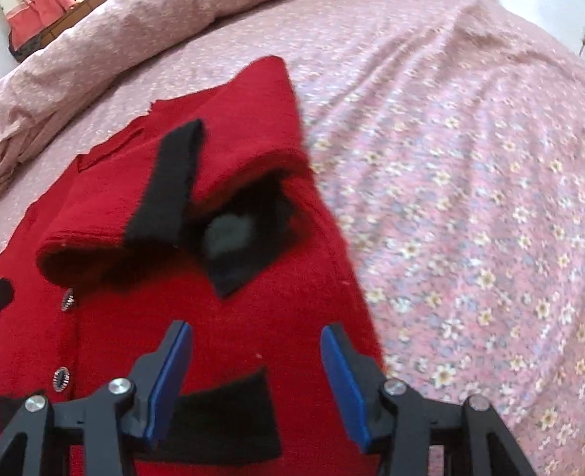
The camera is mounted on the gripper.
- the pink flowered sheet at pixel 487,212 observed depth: 15 cm
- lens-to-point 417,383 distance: 12 cm
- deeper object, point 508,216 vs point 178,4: Point 178,4
